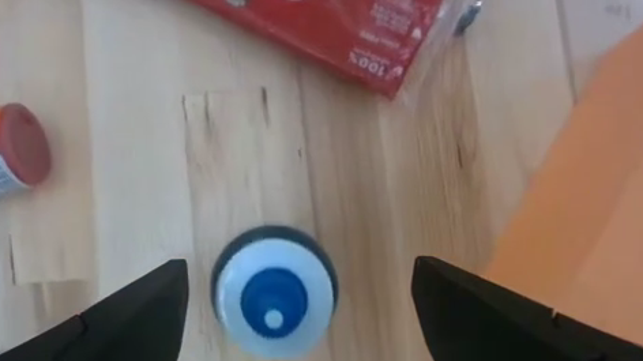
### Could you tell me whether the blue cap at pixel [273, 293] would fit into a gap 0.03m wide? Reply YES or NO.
YES.

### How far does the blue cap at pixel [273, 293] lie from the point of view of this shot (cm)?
Estimated at 9.6cm.

